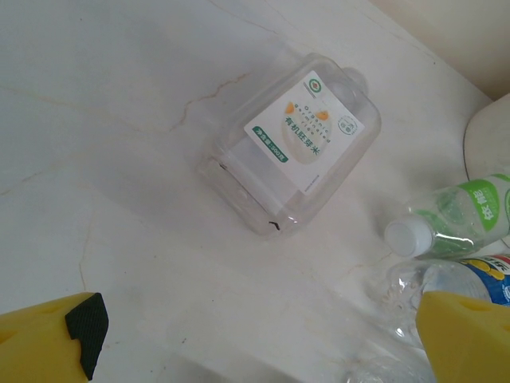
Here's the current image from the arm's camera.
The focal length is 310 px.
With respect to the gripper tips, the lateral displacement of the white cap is 117 millimetres right.
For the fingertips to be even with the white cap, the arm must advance 134 millimetres.
